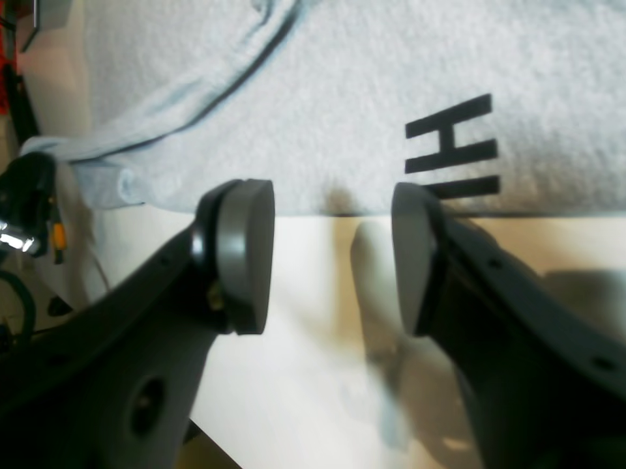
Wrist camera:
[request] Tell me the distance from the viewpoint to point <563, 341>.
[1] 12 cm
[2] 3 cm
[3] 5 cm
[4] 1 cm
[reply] [3] 5 cm
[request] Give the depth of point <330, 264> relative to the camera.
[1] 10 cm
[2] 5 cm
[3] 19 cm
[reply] [3] 19 cm
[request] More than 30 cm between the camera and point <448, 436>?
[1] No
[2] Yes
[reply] [1] No
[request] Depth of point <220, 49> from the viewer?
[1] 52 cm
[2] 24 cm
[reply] [2] 24 cm
